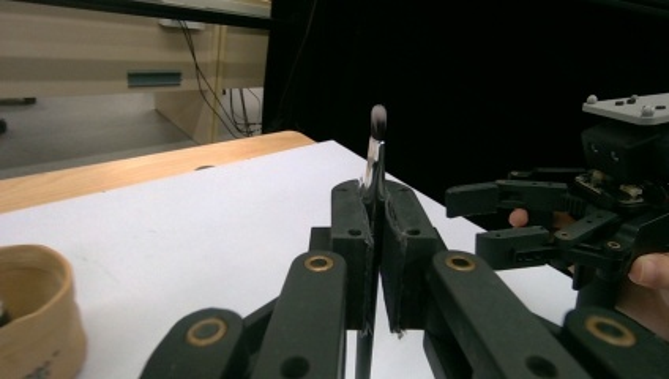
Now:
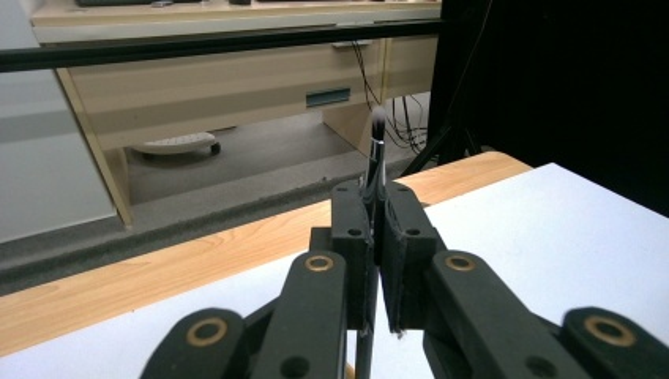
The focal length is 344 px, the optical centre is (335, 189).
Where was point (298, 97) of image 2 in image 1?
[118, 74]
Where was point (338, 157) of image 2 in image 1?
[169, 145]
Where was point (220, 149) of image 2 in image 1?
[6, 128]
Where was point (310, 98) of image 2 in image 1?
[131, 78]
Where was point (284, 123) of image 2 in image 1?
[105, 106]
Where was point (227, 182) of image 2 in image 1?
[17, 167]
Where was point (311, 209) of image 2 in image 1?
[93, 168]
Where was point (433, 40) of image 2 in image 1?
[264, 37]
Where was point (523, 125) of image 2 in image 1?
[341, 123]
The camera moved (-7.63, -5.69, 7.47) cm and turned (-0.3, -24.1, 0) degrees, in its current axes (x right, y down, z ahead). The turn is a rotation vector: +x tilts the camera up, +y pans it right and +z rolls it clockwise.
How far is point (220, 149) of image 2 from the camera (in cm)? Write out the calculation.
Same point in image 1: (6, 128)
Lens distortion: small
Without the rotation = (6, 128) rotated by (0.3, 24.1, 0) degrees = (212, 141)
Disparity in x = 212 - 220 = -8 px, too small to triangulate
Depth by eye ~ 188.8 cm
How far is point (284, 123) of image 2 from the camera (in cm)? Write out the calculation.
Same point in image 1: (105, 106)
Lens distortion: small
Without the rotation = (105, 106) rotated by (0.3, 24.1, 0) degrees = (276, 117)
Disparity in x = 276 - 284 = -8 px, too small to triangulate
Depth by eye ~ 218.6 cm
